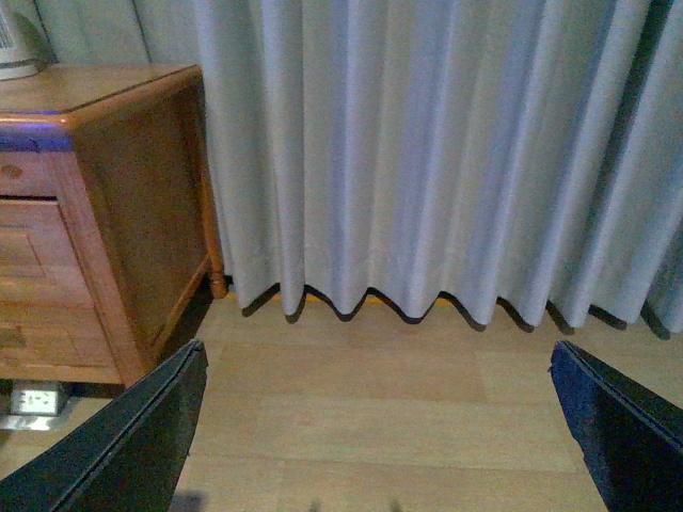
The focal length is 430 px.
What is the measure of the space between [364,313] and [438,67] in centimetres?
52.6

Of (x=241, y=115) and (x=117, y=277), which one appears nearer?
(x=117, y=277)

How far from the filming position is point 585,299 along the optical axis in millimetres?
861

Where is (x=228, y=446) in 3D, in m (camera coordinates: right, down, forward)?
(-0.183, 0.301, 0.685)

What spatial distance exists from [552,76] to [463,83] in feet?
0.452

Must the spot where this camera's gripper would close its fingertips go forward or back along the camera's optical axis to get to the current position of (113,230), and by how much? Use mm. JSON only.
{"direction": "forward", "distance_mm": 449}

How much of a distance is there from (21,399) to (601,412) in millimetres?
882

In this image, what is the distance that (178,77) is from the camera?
65.8 centimetres

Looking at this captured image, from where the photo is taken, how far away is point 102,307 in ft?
1.892

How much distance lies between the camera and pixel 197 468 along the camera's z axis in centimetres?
65.3

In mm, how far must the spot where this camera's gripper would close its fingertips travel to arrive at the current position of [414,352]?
795

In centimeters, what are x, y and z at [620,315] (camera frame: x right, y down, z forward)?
(59.1, 11.5, 89.3)

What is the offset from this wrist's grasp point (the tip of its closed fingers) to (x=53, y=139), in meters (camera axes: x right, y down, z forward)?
(-0.318, -0.154, 0.354)

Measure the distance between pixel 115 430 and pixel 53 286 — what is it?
607 millimetres

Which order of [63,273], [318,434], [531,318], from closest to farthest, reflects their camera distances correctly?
[63,273] < [318,434] < [531,318]

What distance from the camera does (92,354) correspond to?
62.5 cm

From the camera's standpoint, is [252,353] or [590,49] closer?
[590,49]

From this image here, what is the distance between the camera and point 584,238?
2.727 feet

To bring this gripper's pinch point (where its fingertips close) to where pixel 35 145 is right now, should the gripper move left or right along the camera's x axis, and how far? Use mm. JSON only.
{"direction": "left", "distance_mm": 350}

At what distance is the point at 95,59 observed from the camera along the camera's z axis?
76.2 cm

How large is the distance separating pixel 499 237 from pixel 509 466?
1.295 feet

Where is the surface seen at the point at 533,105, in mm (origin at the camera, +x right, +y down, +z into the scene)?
(304, -249, 672)

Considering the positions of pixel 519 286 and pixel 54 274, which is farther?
pixel 519 286

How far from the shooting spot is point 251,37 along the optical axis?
721 millimetres

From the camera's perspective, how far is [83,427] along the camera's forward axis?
0.234 feet

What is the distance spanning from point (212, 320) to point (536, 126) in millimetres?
742

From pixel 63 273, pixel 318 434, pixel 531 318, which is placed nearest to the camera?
pixel 63 273
